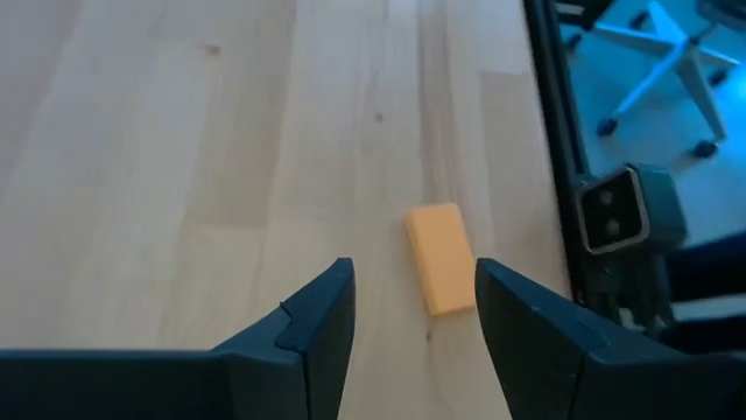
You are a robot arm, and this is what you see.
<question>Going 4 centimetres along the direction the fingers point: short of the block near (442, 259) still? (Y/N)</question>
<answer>Y</answer>
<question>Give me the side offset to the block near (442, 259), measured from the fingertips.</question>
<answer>2.8 centimetres right</answer>
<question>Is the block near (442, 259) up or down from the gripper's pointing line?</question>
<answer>down</answer>
